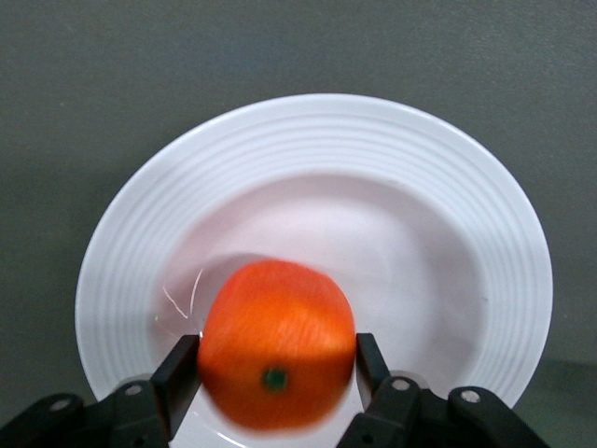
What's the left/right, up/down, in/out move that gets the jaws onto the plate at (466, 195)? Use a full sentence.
For the tool tip to get to the plate at (466, 195), move it 8.1 cm right, 7.7 cm up and 0.3 cm back.
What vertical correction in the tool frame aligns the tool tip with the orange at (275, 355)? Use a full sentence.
In the tool frame, the up-or-down offset from the tool line to the orange at (275, 355) is 2.0 cm up.
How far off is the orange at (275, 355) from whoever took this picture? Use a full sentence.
The range from the camera to the orange at (275, 355) is 12.9 cm.
